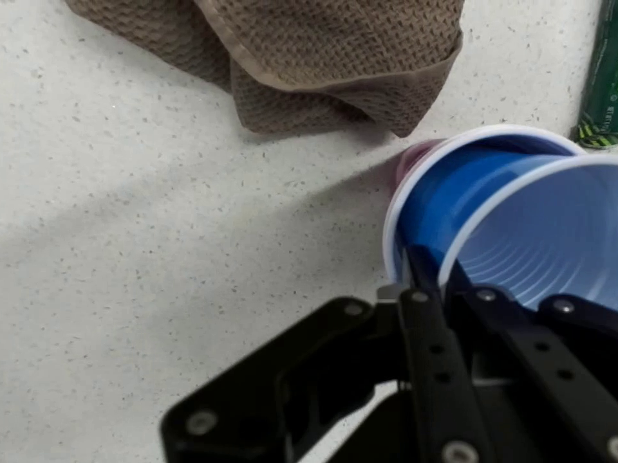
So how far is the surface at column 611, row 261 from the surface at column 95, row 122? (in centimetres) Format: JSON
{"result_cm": 27.1}

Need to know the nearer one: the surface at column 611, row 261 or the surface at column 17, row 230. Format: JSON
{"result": "surface at column 611, row 261"}

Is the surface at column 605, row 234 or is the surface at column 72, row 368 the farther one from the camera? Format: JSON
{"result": "surface at column 72, row 368"}

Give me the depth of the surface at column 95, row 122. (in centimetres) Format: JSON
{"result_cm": 28.1}

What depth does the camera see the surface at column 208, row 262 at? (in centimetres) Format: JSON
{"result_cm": 32.2}

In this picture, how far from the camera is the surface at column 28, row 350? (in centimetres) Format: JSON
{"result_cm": 34.2}

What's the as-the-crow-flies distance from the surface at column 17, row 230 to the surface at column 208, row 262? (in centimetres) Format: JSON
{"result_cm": 11.6}

